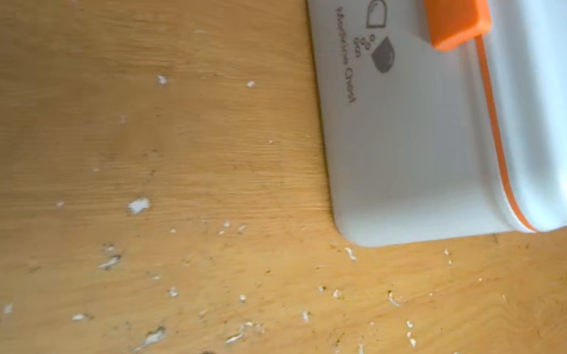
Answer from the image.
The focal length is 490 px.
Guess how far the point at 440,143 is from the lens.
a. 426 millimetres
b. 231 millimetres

b

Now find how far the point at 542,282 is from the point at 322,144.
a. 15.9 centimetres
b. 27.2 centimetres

b

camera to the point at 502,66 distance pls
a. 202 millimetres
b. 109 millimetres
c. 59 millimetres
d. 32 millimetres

a

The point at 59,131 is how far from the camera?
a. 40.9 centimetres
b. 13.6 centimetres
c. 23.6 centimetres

c

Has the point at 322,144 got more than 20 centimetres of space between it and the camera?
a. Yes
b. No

a

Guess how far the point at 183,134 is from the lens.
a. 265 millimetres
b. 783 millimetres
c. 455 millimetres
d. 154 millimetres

a

